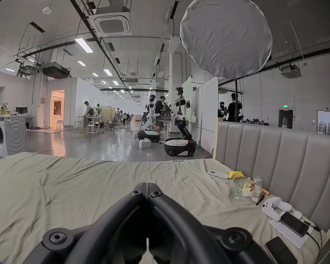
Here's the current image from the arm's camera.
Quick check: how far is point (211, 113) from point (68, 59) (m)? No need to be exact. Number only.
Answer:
7.6
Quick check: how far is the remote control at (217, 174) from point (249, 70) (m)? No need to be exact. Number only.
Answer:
0.9
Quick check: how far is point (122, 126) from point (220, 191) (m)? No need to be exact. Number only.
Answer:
6.5
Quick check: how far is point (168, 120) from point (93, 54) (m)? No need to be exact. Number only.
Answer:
5.5
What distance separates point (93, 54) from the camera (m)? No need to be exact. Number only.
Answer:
5.4
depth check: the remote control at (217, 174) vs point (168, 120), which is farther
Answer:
point (168, 120)
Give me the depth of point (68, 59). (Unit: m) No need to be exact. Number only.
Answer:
5.1
